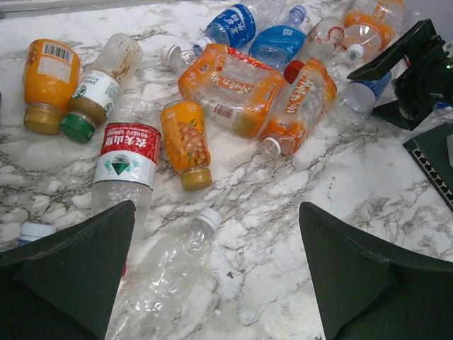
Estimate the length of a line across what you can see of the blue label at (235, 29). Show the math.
Physical size: about 6.5 cm
Edges: (221, 12), (247, 43)
Size in the image = sqrt((247 - 221)^2 + (43 - 12)^2) = 40 px
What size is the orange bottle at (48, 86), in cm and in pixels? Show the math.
Physical size: about 12.3 cm
Edges: (39, 132), (57, 42)
Size in the image = sqrt((57 - 39)^2 + (132 - 42)^2) = 92 px
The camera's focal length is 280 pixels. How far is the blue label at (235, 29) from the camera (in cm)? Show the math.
Distance = focal length * physical size / size in the image = 280 * 6.5 / 40 = 45.5 cm
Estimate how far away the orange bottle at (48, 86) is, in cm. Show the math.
Distance = focal length * physical size / size in the image = 280 * 12.3 / 92 = 37.4 cm
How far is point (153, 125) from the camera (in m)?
0.39
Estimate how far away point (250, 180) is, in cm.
41.1
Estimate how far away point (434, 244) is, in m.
0.43
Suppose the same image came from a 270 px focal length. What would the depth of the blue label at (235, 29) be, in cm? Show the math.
Distance = focal length * physical size / size in the image = 270 * 6.5 / 40 = 43.9 cm
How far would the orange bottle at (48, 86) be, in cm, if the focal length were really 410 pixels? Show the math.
Distance = focal length * physical size / size in the image = 410 * 12.3 / 92 = 54.8 cm
